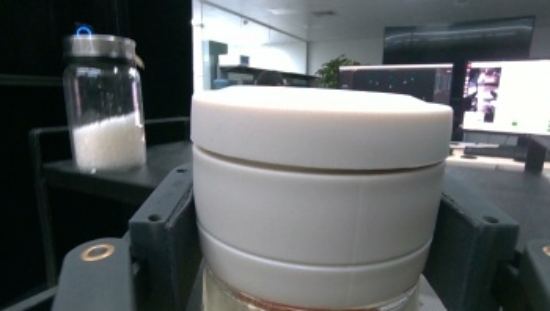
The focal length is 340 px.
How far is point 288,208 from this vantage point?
2.50 inches

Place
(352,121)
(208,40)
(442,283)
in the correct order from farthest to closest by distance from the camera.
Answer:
1. (208,40)
2. (442,283)
3. (352,121)

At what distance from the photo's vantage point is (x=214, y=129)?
6.6 cm

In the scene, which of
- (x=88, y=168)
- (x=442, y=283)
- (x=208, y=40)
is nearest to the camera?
(x=442, y=283)

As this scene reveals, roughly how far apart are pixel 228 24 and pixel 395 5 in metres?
2.231

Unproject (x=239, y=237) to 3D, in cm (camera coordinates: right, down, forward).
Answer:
(-0.7, 1.7, 6.9)

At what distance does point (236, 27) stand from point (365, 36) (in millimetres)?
1828

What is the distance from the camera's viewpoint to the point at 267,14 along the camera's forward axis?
16.260 ft

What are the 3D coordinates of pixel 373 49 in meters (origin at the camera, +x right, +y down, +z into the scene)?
(1.359, -1.471, 4.775)

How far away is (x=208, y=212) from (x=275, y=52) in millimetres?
5386

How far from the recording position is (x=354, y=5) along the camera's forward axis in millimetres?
4384

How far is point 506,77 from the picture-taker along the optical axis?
1.692m

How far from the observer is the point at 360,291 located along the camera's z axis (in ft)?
0.224

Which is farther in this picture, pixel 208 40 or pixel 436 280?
pixel 208 40

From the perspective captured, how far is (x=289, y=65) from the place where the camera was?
5334 millimetres

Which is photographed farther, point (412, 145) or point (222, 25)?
point (222, 25)

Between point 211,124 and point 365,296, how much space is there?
4.6cm

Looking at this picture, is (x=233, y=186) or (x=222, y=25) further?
(x=222, y=25)

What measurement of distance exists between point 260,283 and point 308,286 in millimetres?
10

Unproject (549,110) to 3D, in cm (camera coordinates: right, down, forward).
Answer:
(127.0, -20.7, 158.5)

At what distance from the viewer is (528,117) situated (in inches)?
64.34

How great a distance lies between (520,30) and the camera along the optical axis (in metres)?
3.281

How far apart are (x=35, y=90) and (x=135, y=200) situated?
1.272 metres
